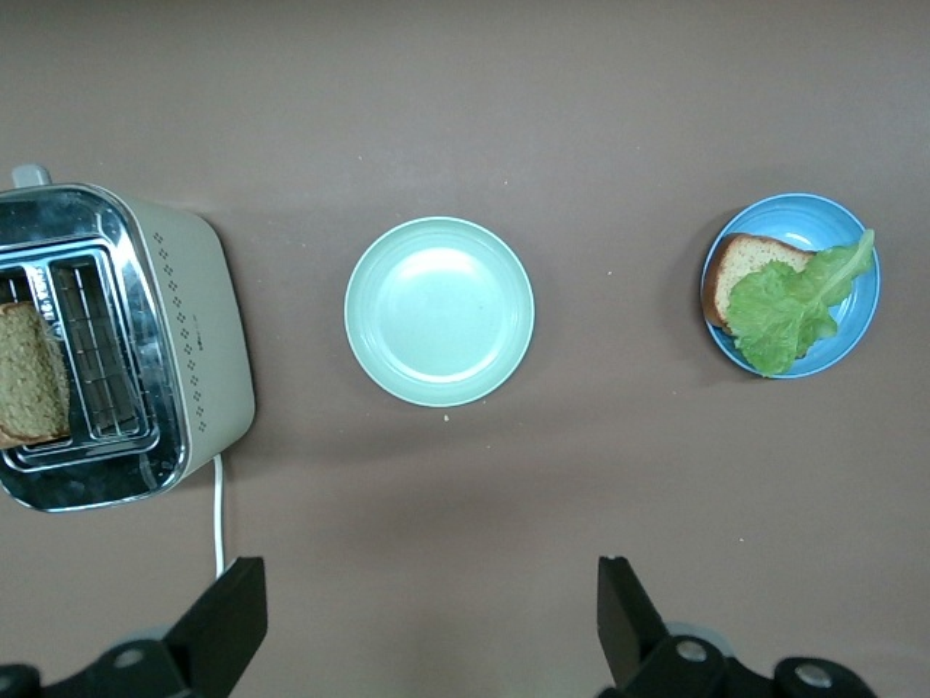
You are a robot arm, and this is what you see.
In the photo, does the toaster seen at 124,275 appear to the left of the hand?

Yes.

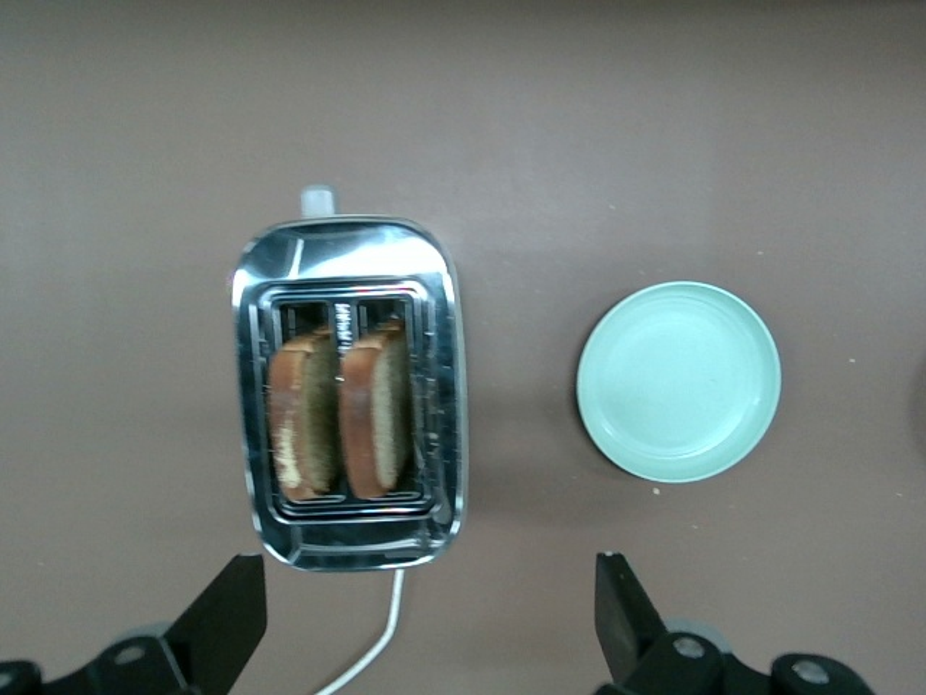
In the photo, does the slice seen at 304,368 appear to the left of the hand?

Yes.

